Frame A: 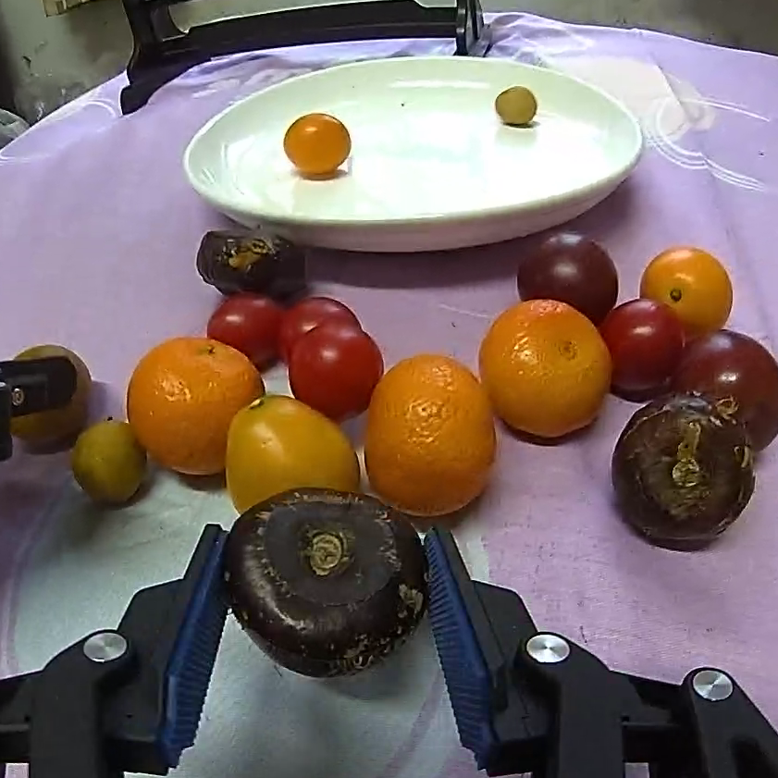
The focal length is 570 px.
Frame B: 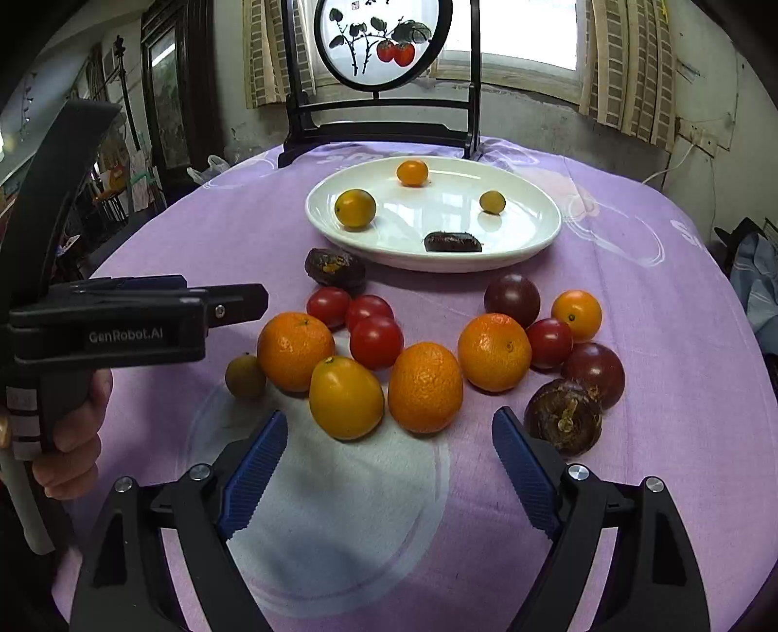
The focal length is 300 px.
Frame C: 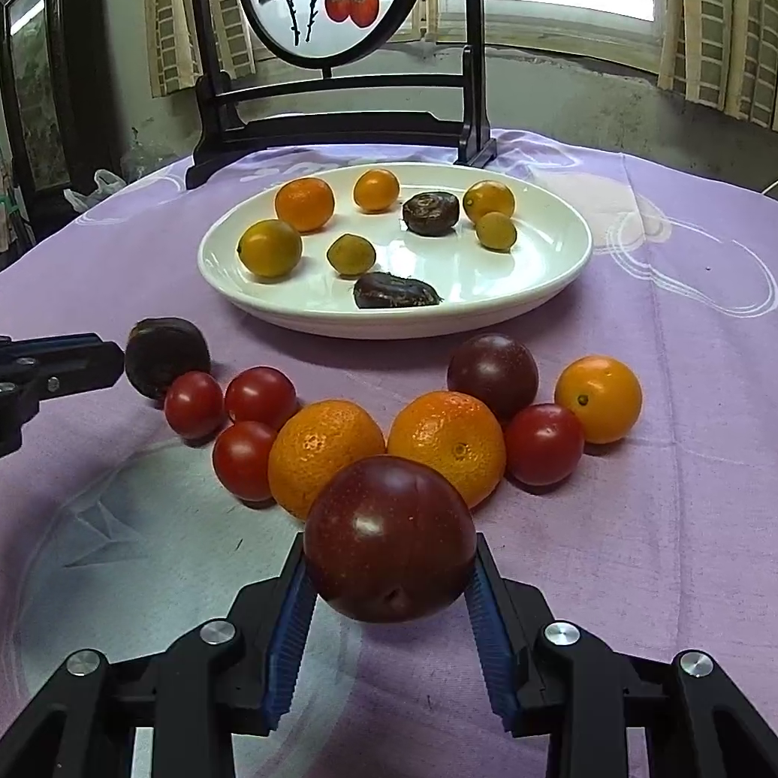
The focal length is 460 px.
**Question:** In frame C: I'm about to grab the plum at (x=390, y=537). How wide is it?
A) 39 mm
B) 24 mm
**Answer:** A

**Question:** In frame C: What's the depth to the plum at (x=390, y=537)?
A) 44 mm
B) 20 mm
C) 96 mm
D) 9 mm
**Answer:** C

